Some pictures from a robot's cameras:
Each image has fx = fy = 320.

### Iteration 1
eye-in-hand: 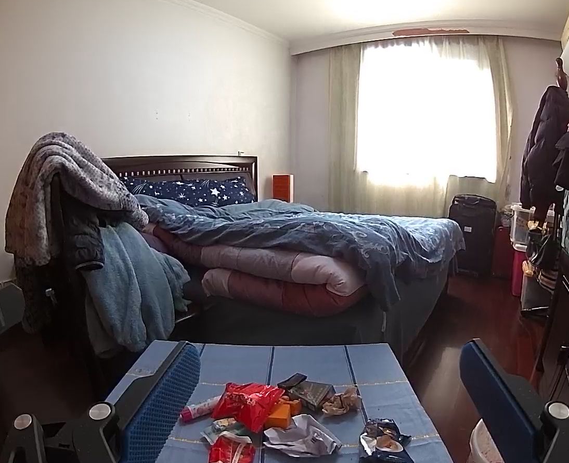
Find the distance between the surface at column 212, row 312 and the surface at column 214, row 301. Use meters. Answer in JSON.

{"answer_m": 0.05}


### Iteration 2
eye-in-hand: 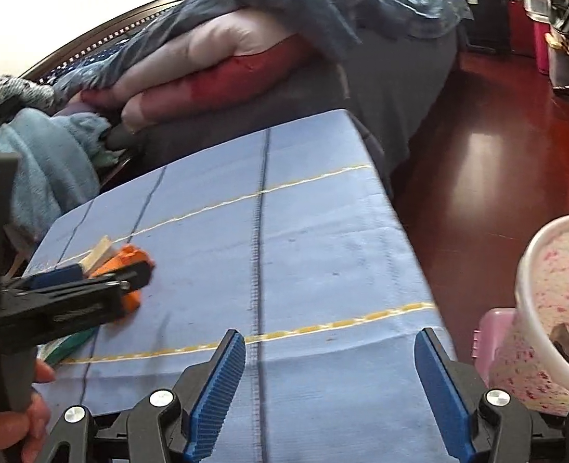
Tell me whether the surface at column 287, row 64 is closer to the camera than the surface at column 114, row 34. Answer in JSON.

{"answer": true}

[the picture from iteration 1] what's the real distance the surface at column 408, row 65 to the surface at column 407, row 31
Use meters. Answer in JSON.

{"answer_m": 0.41}

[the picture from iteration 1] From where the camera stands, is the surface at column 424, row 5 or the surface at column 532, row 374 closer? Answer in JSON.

{"answer": "surface at column 532, row 374"}


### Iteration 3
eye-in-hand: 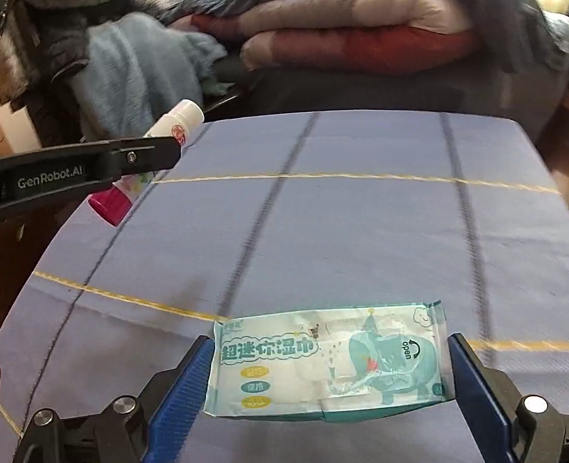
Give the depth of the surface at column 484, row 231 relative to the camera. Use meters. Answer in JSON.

{"answer_m": 0.20}

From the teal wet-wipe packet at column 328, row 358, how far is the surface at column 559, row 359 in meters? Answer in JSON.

{"answer_m": 0.14}


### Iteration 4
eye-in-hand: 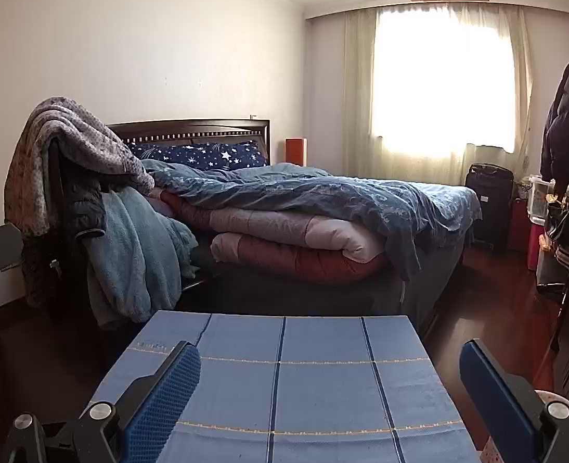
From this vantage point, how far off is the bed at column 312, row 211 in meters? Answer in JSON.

{"answer_m": 0.82}

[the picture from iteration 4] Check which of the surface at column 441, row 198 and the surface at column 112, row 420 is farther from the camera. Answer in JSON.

{"answer": "surface at column 441, row 198"}

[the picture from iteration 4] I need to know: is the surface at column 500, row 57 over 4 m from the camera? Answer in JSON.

{"answer": false}

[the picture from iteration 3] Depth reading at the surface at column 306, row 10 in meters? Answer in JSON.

{"answer_m": 0.51}

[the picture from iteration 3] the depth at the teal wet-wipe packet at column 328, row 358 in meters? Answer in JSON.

{"answer_m": 0.10}

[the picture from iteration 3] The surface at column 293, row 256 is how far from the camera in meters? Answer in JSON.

{"answer_m": 0.23}

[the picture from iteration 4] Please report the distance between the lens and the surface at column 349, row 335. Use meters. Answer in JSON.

{"answer_m": 0.59}

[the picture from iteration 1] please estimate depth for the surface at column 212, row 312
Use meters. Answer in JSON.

{"answer_m": 1.07}

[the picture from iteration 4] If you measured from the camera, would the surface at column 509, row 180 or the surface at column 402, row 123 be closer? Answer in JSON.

{"answer": "surface at column 509, row 180"}

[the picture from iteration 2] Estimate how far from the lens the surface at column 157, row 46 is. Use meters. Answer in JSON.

{"answer_m": 0.57}

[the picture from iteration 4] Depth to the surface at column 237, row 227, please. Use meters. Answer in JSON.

{"answer_m": 0.98}

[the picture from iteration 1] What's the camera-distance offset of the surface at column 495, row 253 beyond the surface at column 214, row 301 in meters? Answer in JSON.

{"answer_m": 1.38}

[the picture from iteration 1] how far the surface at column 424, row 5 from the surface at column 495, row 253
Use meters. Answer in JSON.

{"answer_m": 2.47}

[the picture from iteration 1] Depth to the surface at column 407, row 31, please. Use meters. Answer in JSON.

{"answer_m": 2.75}

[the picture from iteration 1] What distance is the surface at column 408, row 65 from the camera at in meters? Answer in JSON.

{"answer_m": 2.92}

